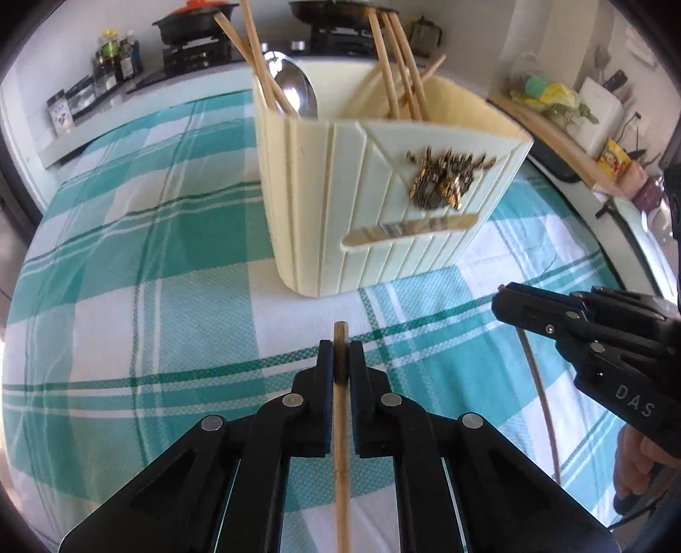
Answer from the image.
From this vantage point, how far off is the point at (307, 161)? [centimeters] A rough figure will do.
9 centimeters.
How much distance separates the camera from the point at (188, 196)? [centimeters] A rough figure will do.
22 centimeters.
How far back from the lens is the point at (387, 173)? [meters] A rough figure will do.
0.10 meters.
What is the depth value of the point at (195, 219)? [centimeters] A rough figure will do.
21 centimeters.
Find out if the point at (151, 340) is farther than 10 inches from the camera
Nope.
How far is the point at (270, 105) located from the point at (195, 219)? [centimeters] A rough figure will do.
13 centimeters.
